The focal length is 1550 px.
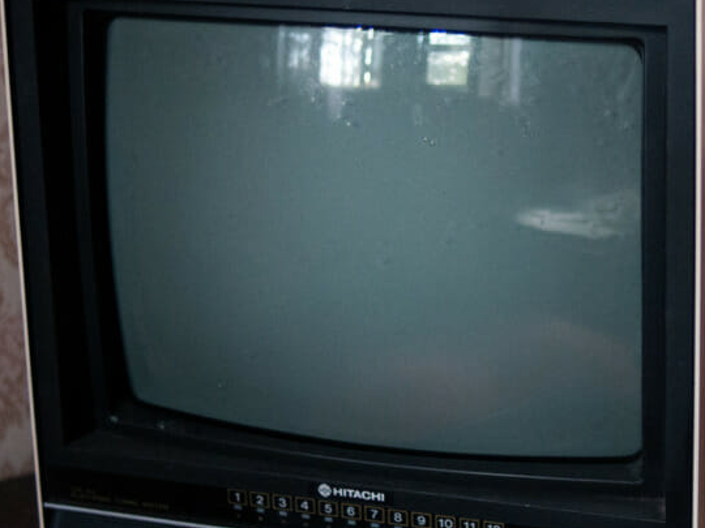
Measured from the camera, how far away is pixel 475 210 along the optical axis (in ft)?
3.56

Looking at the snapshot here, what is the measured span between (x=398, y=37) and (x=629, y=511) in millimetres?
369

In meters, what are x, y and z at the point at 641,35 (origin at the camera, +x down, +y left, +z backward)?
(-0.15, -0.19, -0.98)

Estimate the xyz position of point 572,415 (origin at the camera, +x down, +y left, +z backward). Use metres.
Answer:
(0.11, -0.16, -1.12)

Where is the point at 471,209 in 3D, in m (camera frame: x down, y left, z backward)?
(-0.04, -0.08, -1.09)

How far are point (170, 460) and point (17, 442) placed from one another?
1.34 ft

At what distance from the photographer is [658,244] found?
1030 mm

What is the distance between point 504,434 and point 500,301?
0.11 m

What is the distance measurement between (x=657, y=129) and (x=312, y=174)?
257 mm

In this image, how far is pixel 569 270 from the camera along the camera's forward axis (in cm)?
107

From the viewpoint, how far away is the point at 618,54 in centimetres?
101

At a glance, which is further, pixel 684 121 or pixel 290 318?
pixel 290 318

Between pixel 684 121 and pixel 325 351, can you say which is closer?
pixel 684 121

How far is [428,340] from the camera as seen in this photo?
1.13 metres

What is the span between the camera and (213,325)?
121 centimetres

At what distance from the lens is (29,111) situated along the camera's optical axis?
46.2 inches

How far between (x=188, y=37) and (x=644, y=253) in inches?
14.4

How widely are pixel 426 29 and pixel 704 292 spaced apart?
26 centimetres

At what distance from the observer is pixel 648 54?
99 centimetres

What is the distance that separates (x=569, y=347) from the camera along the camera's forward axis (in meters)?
1.10

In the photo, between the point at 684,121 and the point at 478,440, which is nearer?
the point at 684,121
